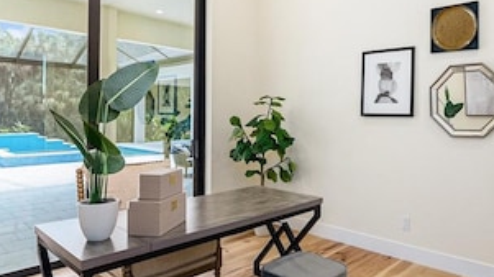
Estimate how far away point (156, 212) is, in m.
1.723
